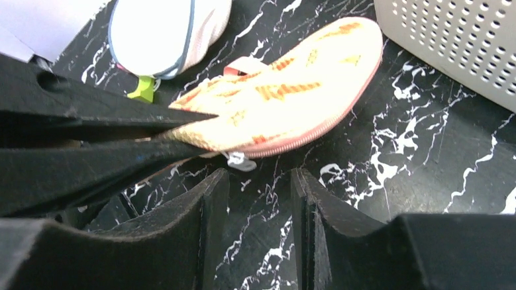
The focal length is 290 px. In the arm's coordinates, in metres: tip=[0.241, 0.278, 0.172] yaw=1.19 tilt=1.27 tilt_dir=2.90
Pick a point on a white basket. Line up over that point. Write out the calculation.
White basket: at (466, 22)
Where the gripper would land: (325, 210)
Gap right in the image ≈ 0.129 m
Gap up in the image ≈ 0.110 m
Image right, in the arm's axes = (cos(yaw), sin(yaw)) = (cos(1.19), sin(1.19)) = (0.372, 0.928)
Image up, in the arm's axes = (-sin(yaw), cos(yaw)) = (-0.928, 0.372)
Move = gap right * image right + gap up * image up = 0.129 * (0.372, 0.928) + 0.110 * (-0.928, 0.372) = (-0.054, 0.161) m
Target = tip + move = (0.241, 0.278) + (-0.054, 0.161) = (0.187, 0.439) m
Length of the move = sqrt((-0.054)^2 + 0.161^2) = 0.170 m
Lined up to begin with (within 0.02 m)? 0.170 >= 0.02, so no
